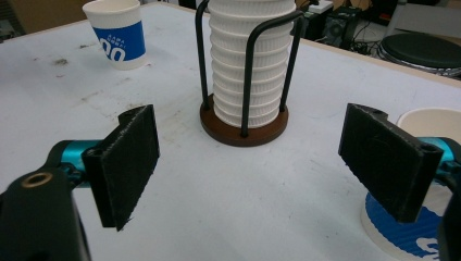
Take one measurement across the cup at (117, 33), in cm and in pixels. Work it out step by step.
Physical size ≈ 6.3 cm
Edge pixels: (97, 36), (141, 31)
Size in pixels = √((141 - 97)² + (36 - 31)²) = 44 px
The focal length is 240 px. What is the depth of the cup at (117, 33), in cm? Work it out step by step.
Depth = focal length × physical size / size in pixels = 240 × 6.3 / 44 = 34.4 cm
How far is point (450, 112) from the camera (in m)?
0.153
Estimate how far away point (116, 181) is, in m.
0.071
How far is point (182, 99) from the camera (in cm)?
32.2
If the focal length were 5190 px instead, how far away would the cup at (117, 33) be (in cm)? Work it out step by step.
Depth = focal length × physical size / size in pixels = 5190 × 6.3 / 44 = 743.1 cm
